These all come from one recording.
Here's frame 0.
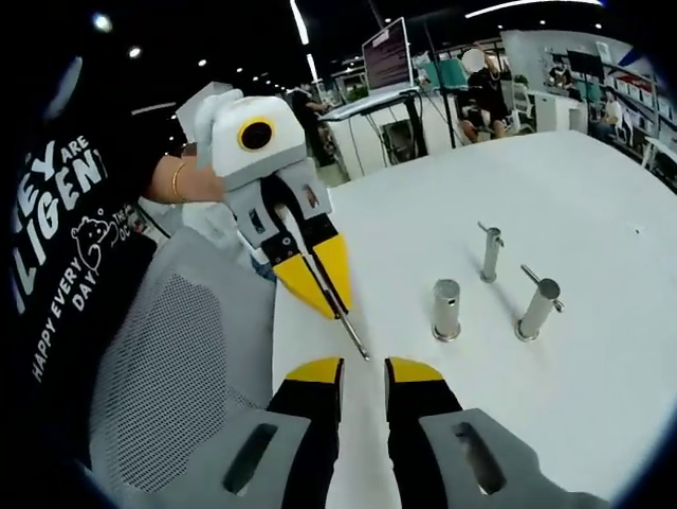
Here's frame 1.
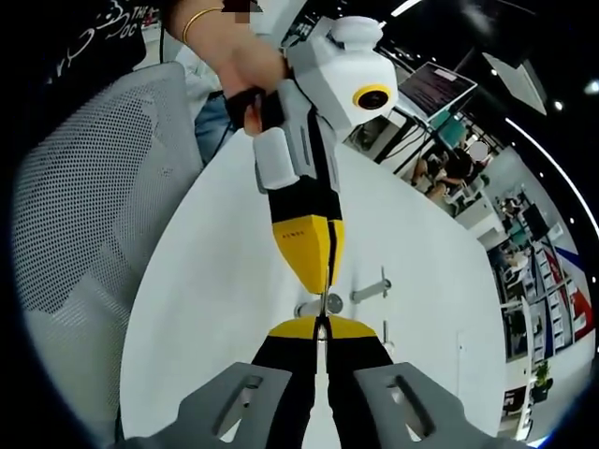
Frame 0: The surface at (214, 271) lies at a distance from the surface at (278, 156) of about 19.3 cm.
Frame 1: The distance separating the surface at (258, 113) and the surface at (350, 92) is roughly 6.8 cm.
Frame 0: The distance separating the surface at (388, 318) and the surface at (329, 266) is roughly 11.0 cm.
